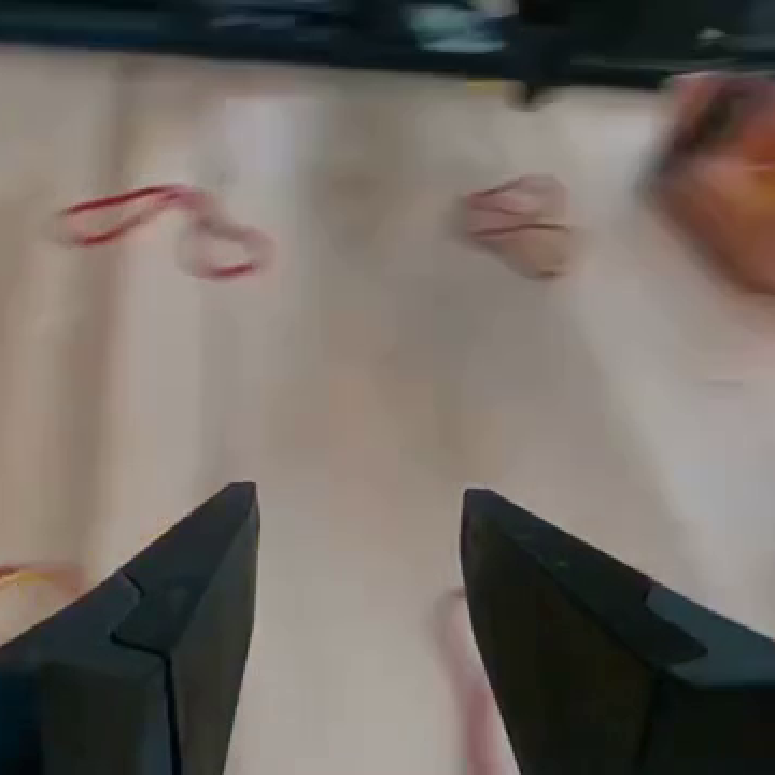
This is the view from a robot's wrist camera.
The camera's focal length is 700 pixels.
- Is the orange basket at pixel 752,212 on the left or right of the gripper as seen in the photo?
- From the hand's current position, the orange basket at pixel 752,212 is to the right.
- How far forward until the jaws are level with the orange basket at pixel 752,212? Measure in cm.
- For the fingertips to be even with the orange basket at pixel 752,212, the arm must advance 29.8 centimeters.
